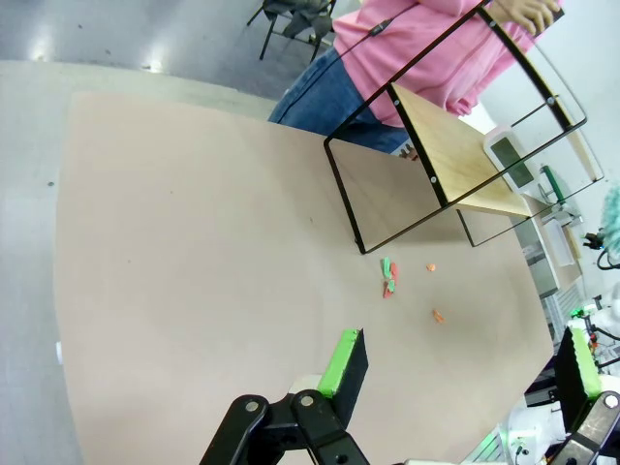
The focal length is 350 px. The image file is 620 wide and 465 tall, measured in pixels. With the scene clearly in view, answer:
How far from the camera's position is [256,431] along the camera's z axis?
0.09 meters

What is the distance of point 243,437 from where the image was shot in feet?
0.27

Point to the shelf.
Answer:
(455,145)
